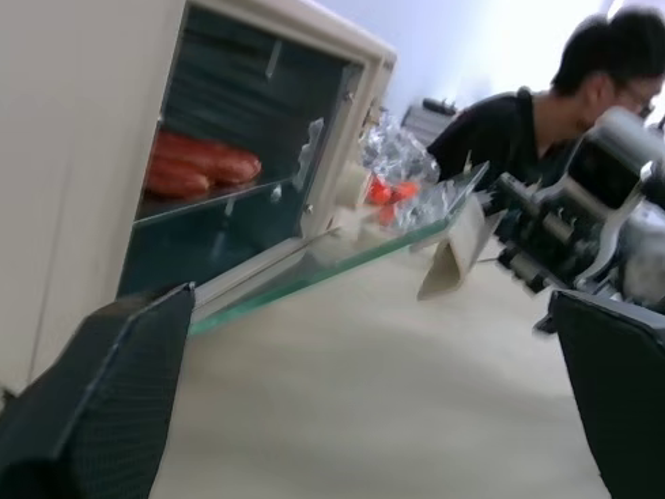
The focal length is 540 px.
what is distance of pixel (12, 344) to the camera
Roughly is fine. Estimated at 22 cm.
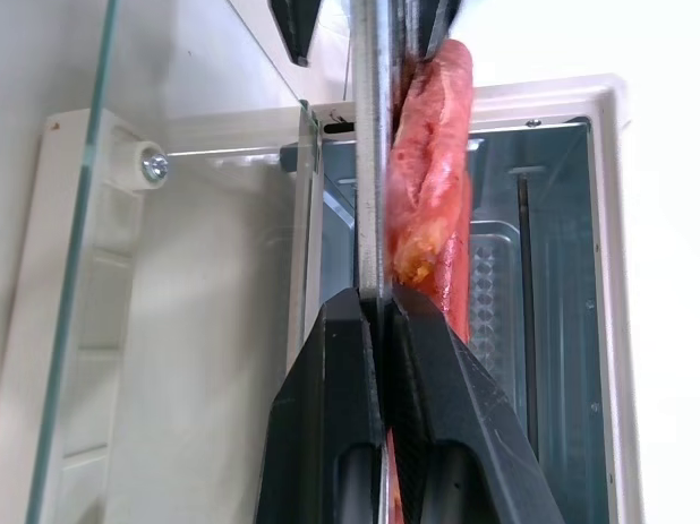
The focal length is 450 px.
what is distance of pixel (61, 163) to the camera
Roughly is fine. Estimated at 15 cm.
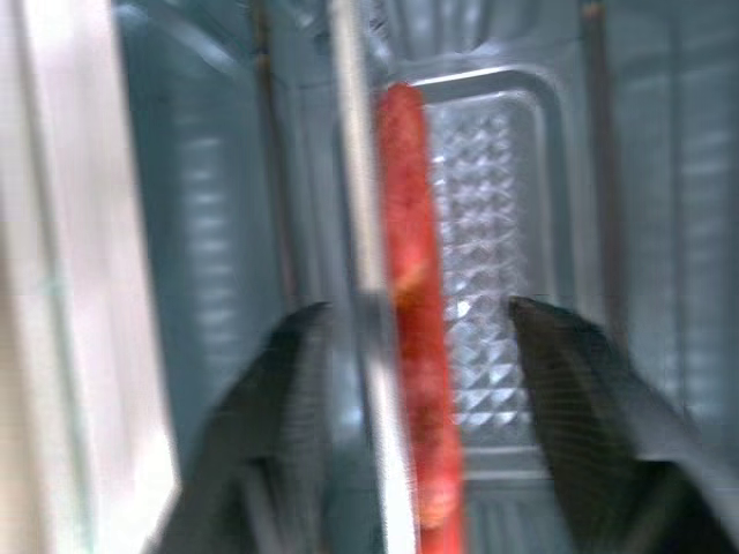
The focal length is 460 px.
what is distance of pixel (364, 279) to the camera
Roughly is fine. Estimated at 9 cm.
